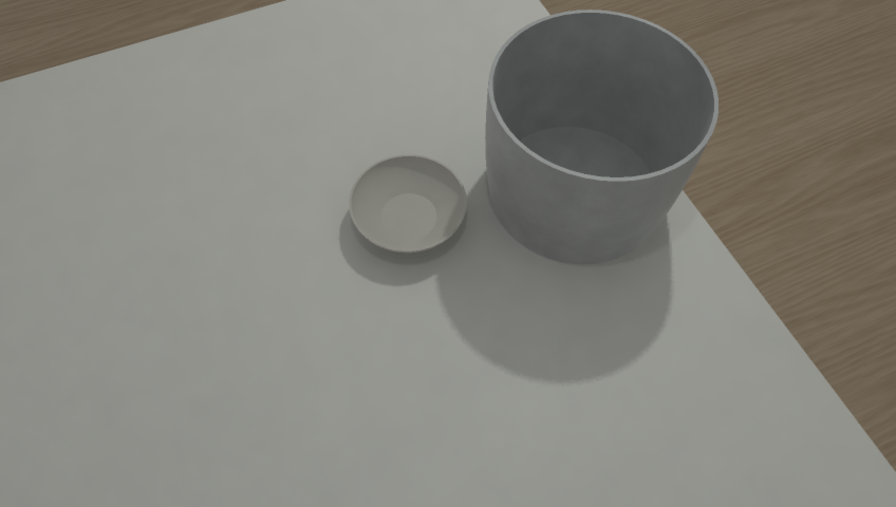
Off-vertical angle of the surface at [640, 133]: 8 degrees
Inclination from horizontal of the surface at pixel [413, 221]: 0 degrees
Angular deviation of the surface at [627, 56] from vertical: 1 degree
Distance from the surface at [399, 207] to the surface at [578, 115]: 17.6 cm
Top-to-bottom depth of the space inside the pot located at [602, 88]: 11.9 cm
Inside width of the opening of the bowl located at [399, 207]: 8.8 cm
